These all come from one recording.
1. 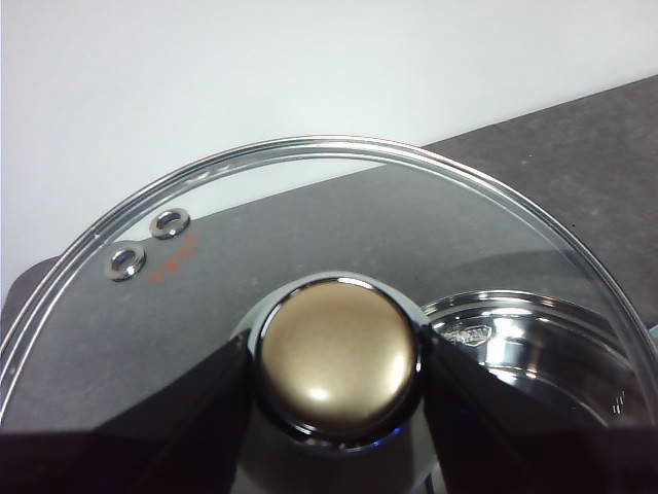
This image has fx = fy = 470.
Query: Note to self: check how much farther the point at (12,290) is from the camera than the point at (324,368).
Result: 26.2 inches
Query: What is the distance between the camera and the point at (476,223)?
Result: 27.1 inches
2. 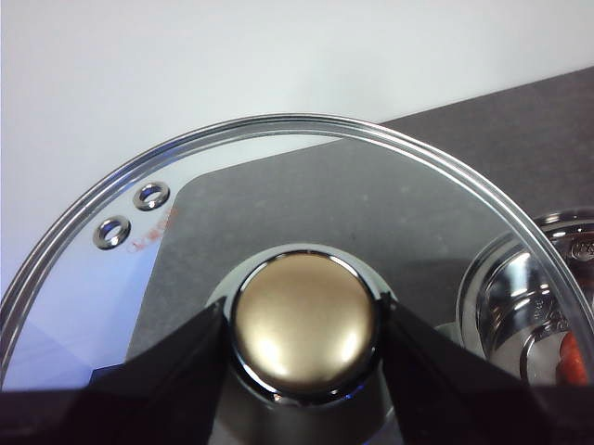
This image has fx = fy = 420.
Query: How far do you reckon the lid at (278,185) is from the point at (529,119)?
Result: 17.9 inches
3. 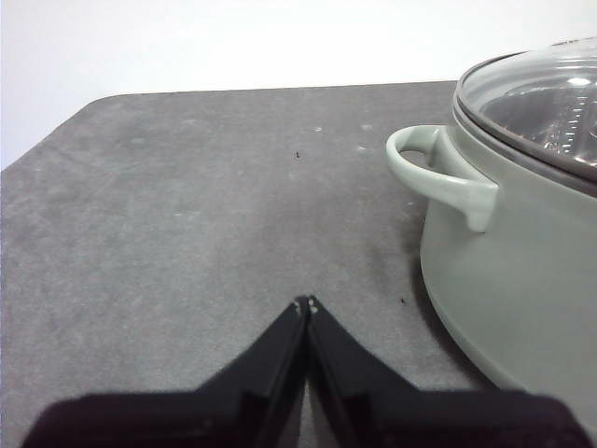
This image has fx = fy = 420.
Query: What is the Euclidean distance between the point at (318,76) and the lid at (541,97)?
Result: 20.5 inches
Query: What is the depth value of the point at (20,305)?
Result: 12.3 inches
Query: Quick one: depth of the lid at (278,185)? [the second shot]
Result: 31.8 inches
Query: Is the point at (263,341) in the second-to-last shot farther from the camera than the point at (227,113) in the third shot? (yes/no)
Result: no
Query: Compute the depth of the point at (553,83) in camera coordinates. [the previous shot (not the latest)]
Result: 30.6 inches
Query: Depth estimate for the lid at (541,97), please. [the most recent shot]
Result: 10.9 inches
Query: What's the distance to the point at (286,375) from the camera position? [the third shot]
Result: 3.5 inches
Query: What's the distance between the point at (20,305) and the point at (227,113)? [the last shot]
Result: 16.6 inches
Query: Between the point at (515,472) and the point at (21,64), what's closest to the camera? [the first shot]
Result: the point at (515,472)
